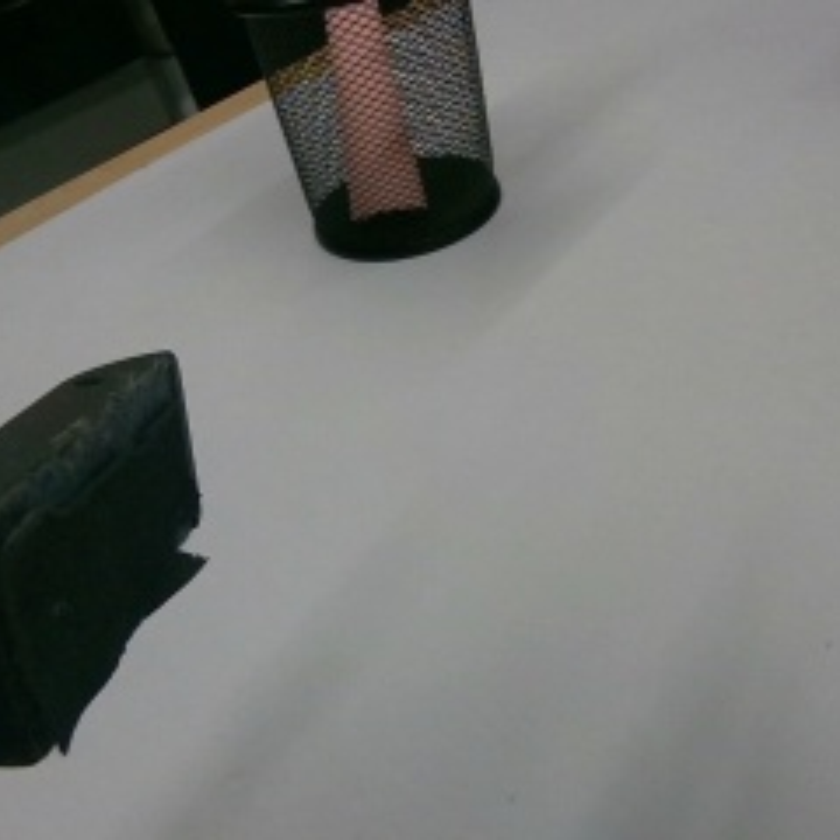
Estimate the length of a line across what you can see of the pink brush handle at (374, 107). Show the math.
True size ≈ 2.2 cm
Edge pixels: (340, 114), (399, 103)
Apparent size = √((399 - 340)² + (114 - 103)²) = 60 px
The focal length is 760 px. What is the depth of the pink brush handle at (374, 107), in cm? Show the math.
Distance from the camera = focal length · true size / apparent size = 760 · 2.2 / 60 = 27.9 cm
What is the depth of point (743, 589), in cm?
17.3
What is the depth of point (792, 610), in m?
0.167
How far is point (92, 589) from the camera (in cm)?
7.5
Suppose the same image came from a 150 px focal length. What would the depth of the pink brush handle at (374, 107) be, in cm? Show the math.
Distance from the camera = focal length · true size / apparent size = 150 · 2.2 / 60 = 5.5 cm
